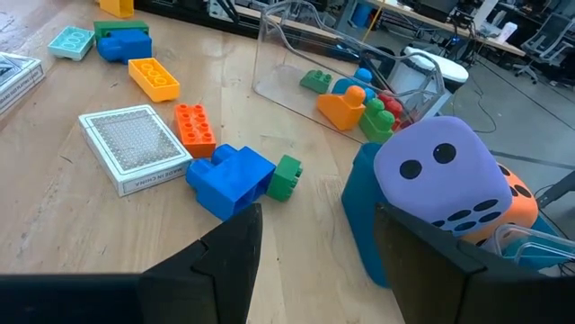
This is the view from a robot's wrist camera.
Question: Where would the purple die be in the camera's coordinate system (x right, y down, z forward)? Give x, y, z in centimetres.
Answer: (11.0, 1.3, 20.6)

